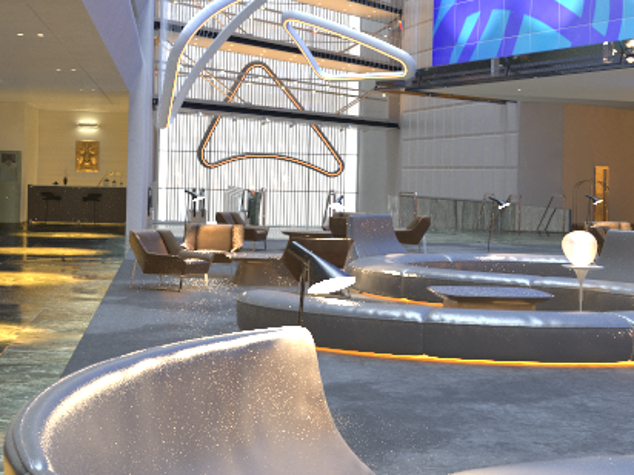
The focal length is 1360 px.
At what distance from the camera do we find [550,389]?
1029 cm

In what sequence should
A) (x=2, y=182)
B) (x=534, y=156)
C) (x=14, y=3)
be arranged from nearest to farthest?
(x=14, y=3)
(x=2, y=182)
(x=534, y=156)

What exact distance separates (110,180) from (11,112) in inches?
214

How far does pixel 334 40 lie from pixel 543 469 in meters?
51.0

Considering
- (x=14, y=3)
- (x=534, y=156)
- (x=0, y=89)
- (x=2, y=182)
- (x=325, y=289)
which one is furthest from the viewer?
(x=534, y=156)

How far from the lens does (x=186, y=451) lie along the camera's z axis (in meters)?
4.29

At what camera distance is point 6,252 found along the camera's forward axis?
2468 centimetres

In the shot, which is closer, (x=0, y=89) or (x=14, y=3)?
(x=14, y=3)

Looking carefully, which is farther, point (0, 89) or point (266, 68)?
point (266, 68)

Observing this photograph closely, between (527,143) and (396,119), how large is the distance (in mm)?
14363

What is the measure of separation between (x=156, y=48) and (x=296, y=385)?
4720 centimetres

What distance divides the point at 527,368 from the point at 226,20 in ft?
125

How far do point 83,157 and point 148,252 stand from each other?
85.9ft

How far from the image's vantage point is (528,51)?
37.4 metres

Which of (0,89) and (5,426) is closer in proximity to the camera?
(5,426)

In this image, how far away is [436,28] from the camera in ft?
139

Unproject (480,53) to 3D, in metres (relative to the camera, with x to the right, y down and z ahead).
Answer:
(4.73, -5.37, 39.77)

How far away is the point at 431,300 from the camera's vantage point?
16630 mm

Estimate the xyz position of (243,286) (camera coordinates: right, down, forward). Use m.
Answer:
(-1.00, 0.67, 18.63)

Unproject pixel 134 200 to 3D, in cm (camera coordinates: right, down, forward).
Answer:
(-433, -88, 3217)

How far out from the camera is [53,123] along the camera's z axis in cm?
4309

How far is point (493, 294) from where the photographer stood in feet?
45.6

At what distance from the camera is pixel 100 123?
142 ft
